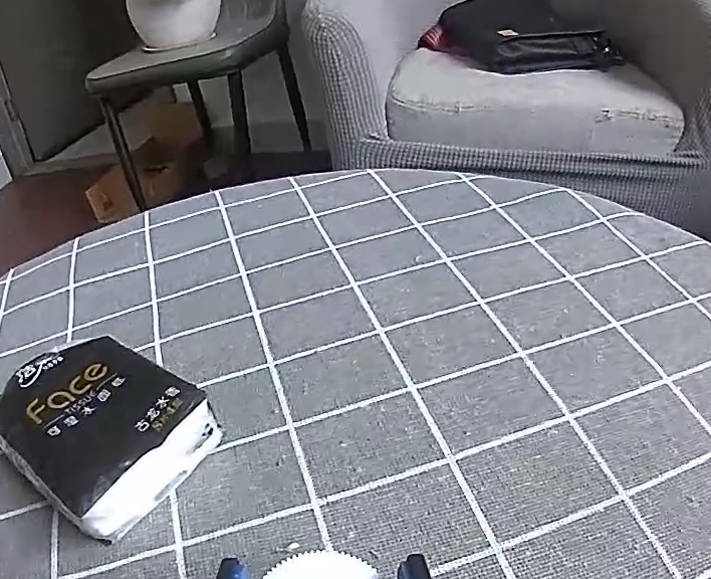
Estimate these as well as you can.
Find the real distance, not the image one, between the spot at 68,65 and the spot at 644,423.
It's about 2709 millimeters.
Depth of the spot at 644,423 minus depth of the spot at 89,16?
Close to -2197 millimeters.
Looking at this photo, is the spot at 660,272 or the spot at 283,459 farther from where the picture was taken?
It would be the spot at 660,272.
